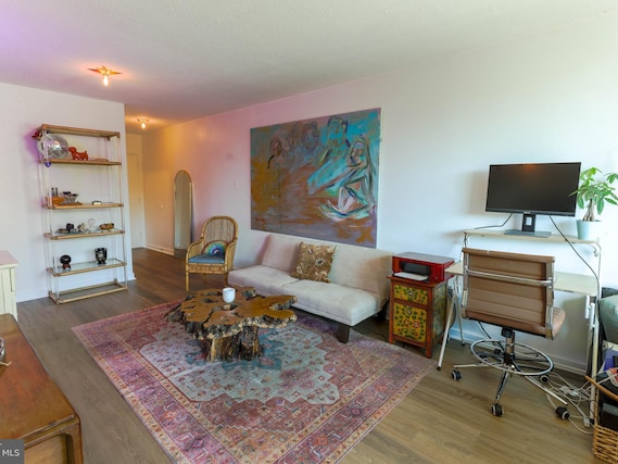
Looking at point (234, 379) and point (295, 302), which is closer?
point (234, 379)

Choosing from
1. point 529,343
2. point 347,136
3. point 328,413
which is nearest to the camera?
point 328,413

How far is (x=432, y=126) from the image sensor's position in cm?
319

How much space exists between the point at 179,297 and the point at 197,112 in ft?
9.46

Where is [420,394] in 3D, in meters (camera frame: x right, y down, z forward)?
(0.77, 1.12, 2.34)

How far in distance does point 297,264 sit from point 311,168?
1.19m

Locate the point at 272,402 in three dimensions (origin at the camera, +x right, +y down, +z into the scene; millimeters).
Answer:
(-244, 1115, 2182)

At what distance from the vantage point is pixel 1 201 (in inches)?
150

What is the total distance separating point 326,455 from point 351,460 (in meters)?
0.13

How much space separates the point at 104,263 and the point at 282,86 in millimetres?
3332

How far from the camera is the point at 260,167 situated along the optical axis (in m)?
4.73

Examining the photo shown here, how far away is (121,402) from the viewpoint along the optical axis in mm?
2144

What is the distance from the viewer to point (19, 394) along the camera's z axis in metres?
1.17

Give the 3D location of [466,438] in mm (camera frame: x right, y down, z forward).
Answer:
(891, 1172, 1936)

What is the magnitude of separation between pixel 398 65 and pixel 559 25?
4.04 ft

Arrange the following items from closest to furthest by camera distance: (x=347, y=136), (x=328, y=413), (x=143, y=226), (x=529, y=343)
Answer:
(x=328, y=413)
(x=529, y=343)
(x=347, y=136)
(x=143, y=226)

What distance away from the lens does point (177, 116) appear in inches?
217

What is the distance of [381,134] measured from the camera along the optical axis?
3.52m

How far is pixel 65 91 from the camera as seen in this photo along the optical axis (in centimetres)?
406

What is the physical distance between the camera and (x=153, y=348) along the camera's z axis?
2.85 meters

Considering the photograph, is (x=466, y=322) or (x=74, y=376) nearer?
(x=74, y=376)

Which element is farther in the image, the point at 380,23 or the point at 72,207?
the point at 72,207

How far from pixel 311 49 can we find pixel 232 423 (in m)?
2.86
